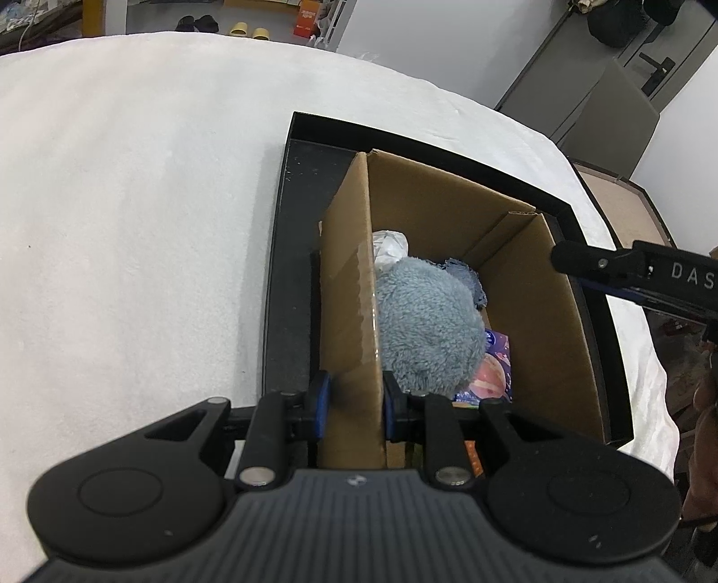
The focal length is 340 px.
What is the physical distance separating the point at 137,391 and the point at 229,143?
0.254 metres

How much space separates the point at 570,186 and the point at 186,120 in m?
0.693

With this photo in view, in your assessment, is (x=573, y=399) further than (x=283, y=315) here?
No

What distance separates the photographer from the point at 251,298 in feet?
0.761

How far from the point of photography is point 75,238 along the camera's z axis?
197 millimetres

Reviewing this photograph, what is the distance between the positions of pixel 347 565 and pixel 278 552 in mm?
11

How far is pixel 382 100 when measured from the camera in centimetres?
45.9

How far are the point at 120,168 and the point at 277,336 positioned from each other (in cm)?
22.7

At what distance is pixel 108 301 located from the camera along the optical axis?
0.622ft

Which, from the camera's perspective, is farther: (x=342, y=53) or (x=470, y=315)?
(x=342, y=53)

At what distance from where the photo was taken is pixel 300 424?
0.094 m

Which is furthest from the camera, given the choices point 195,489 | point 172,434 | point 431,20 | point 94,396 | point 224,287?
point 431,20

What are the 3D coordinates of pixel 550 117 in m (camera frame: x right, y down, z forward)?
(0.864, -0.801, 1.146)

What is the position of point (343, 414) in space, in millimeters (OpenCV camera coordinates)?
(-6, 52, 141)

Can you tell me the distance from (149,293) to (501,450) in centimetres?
23.0

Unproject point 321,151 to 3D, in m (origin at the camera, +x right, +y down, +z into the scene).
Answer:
(-0.036, -0.155, 0.330)

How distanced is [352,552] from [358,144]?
36.5cm

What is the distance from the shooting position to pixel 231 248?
0.246 metres

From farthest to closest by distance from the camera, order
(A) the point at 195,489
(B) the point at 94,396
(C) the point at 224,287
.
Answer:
1. (C) the point at 224,287
2. (B) the point at 94,396
3. (A) the point at 195,489

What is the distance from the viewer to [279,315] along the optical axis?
230 millimetres

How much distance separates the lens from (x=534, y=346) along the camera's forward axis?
21.6 cm

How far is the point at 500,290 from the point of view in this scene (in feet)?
0.832

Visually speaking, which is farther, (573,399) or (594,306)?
(594,306)
